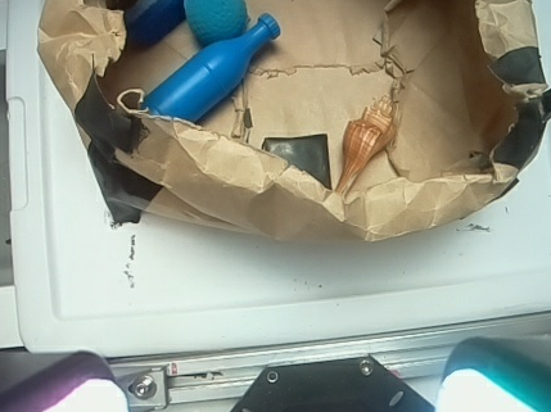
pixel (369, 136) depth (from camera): 277 mm
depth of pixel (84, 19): 208 mm
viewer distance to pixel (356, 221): 187 mm
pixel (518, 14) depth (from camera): 204 mm
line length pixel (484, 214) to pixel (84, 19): 277 mm
